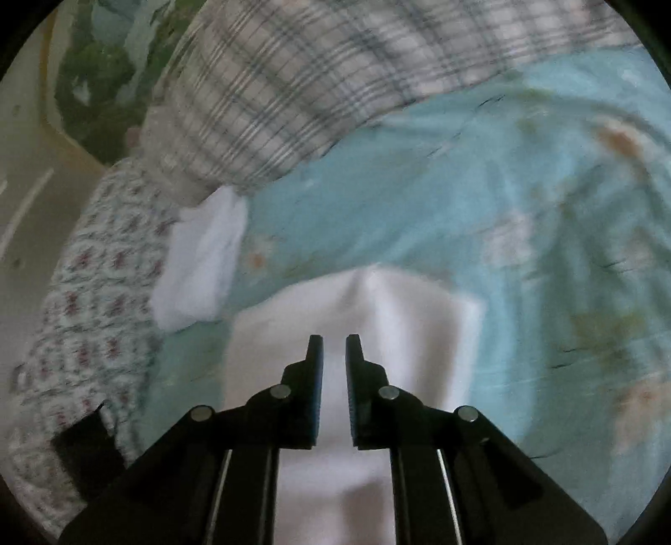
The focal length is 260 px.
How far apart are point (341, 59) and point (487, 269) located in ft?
1.121

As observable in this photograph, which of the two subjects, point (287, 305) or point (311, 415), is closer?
point (311, 415)

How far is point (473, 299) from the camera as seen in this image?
0.206 meters

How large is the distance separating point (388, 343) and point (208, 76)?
0.510 m

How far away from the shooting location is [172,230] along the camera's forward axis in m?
0.685

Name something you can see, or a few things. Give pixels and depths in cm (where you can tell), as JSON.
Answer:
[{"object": "garment", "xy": [378, 310], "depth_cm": 19.6}, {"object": "floral pillow", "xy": [92, 294]}]

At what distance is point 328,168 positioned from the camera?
41.9 cm

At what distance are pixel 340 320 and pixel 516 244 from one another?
0.181 meters

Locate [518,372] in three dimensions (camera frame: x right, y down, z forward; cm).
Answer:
(14.5, 7.5, 15.2)

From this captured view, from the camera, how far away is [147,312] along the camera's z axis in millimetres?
574

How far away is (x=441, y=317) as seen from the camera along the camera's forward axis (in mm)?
168

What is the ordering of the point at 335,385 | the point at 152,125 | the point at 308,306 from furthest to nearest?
1. the point at 152,125
2. the point at 308,306
3. the point at 335,385

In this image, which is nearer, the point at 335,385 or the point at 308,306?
the point at 335,385

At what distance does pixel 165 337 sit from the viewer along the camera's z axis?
1.975 feet

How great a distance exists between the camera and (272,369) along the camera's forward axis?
23.6 centimetres

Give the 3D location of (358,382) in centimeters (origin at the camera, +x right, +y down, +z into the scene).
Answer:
(0.9, 3.7, 8.5)

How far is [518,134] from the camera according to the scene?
0.693 feet

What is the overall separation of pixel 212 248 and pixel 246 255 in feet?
0.285
